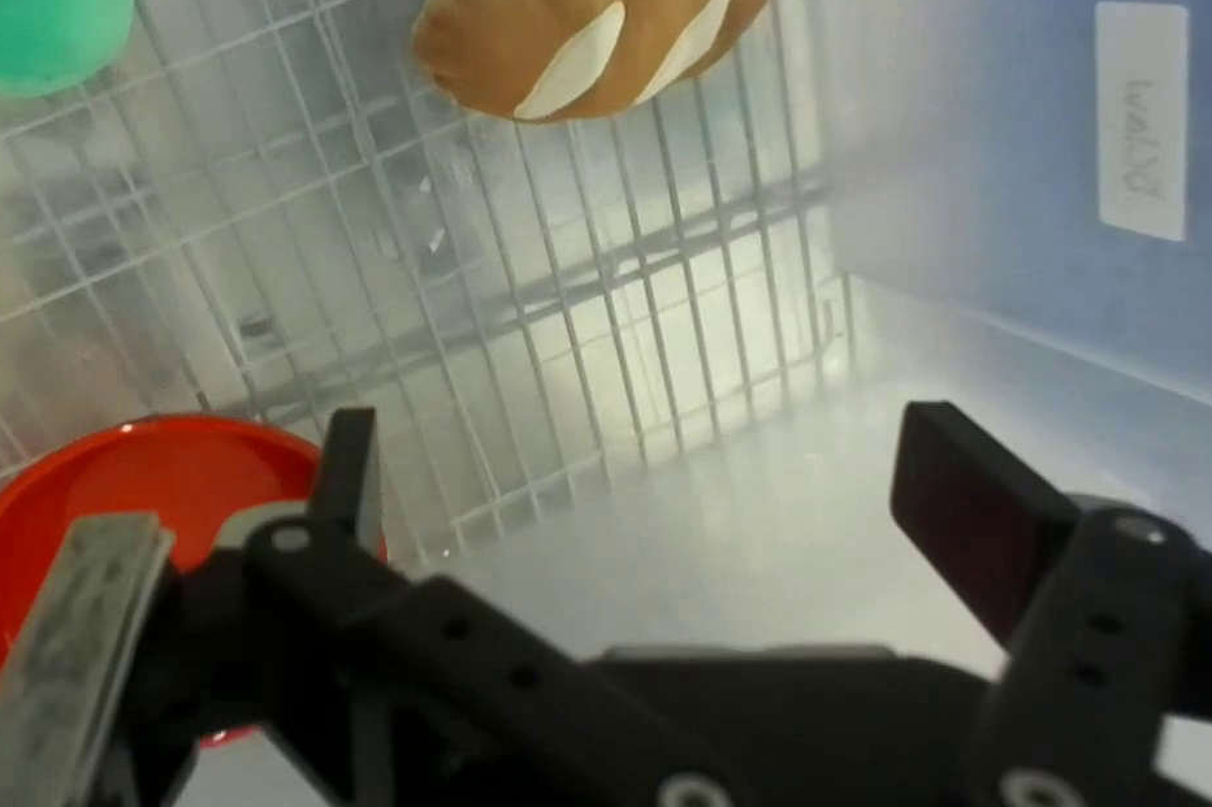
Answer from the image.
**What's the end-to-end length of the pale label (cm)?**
7.0 cm

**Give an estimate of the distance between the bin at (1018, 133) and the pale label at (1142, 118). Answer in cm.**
4.6 cm

